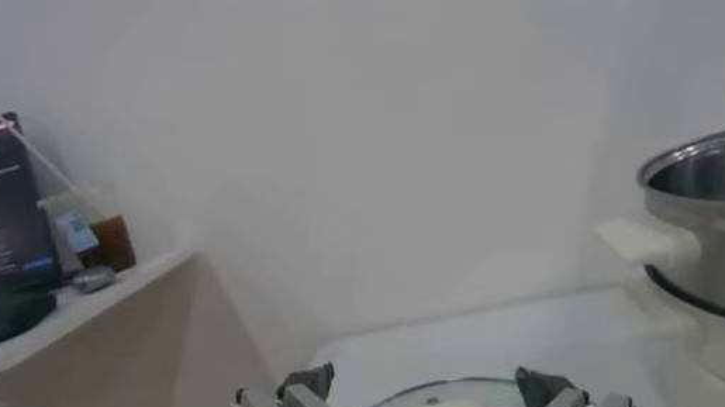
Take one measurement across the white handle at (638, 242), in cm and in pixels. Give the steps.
Real span ≈ 6.4 cm
Edges: (603, 239), (698, 249)
Span in pixels = √((698 − 603)² + (249 − 239)²) = 96 px
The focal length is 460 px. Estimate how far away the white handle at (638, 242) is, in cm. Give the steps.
Depth = focal length × real span / span in pixels = 460 × 6.4 / 96 = 30.7 cm
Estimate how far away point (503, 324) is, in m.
0.66
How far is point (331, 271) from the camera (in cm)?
73.8
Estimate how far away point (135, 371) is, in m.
0.86
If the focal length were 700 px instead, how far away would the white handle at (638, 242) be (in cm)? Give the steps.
Depth = focal length × real span / span in pixels = 700 × 6.4 / 96 = 46.7 cm
